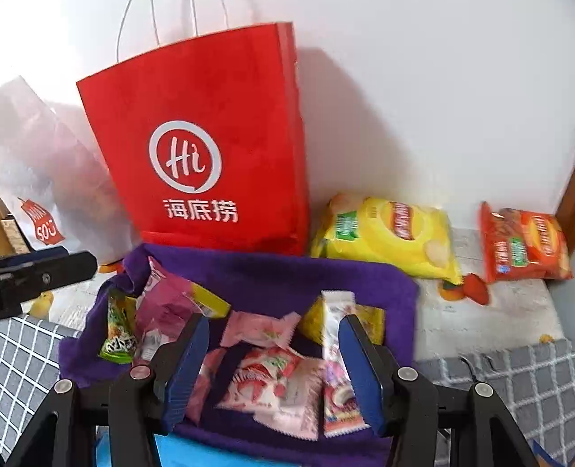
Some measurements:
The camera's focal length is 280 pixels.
Prompt: Would you say pixel (345,154) lies more than 20 cm from where the camera is?
(A) Yes
(B) No
Response: (A)

Prompt: Pixel (349,274) is further than pixel (300,398) by how much?
(A) 17.8 cm
(B) 9.4 cm
Response: (B)

Prompt: What is the distance between the camera and pixel (69,98)?
(A) 15.4 cm
(B) 30.6 cm
Response: (B)

Prompt: How far back from the lens is pixel (325,299)?
(A) 10.6 cm
(B) 20.8 cm
Response: (B)

Prompt: For pixel (312,465) and pixel (421,381), whose distance to the camera is larger?
(A) pixel (421,381)
(B) pixel (312,465)
Response: (B)

